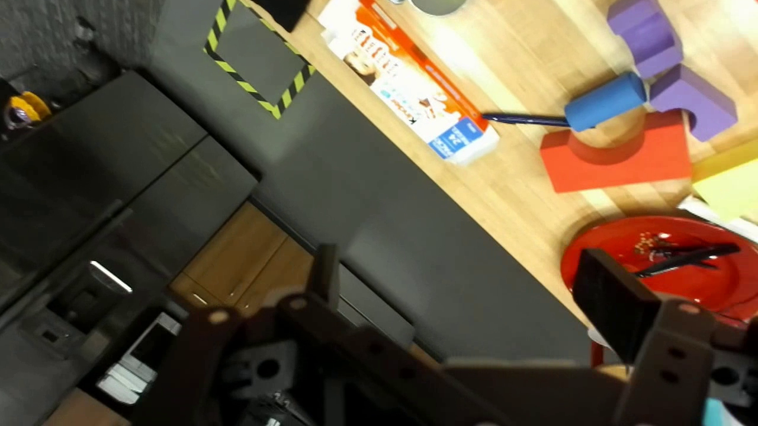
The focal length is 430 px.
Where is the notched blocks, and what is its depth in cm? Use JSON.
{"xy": [689, 97], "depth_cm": 43.9}
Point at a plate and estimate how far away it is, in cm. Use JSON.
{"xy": [603, 236], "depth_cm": 62.6}
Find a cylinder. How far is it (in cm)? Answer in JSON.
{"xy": [607, 100], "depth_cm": 47.7}
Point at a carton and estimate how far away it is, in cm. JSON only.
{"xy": [409, 88], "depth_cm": 56.9}
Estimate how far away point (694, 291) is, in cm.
64.1
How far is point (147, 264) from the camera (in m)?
1.846
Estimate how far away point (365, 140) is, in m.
1.965
